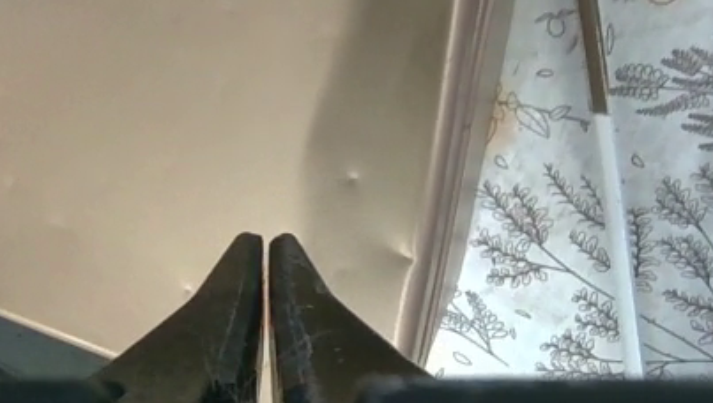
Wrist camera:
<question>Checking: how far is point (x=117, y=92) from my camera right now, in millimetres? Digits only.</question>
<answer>188</answer>
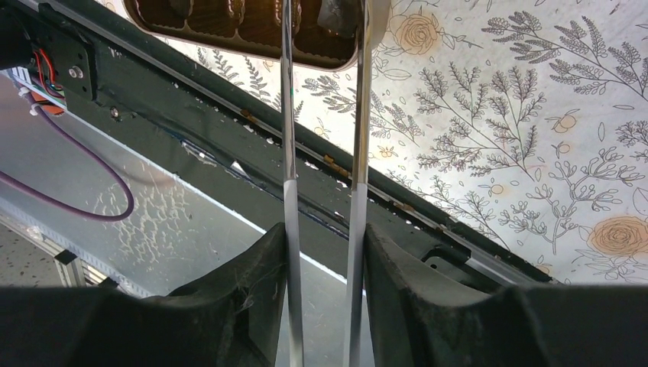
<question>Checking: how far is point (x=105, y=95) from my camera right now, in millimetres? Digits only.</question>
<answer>381</answer>
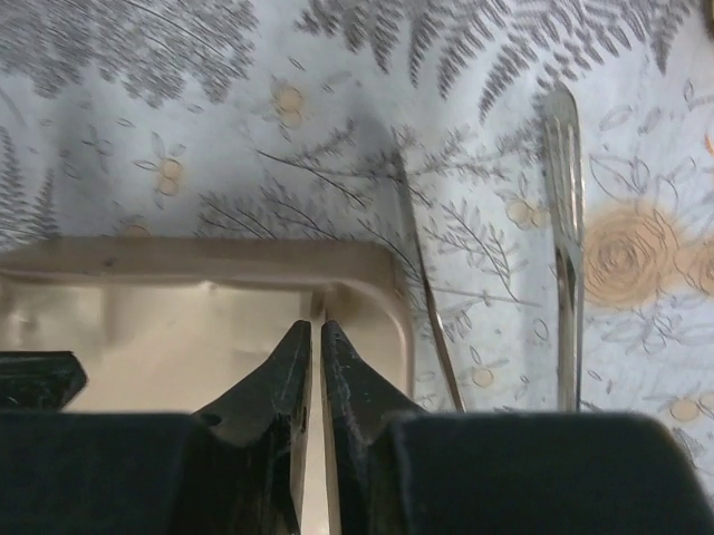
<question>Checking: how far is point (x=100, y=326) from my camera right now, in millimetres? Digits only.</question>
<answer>159</answer>
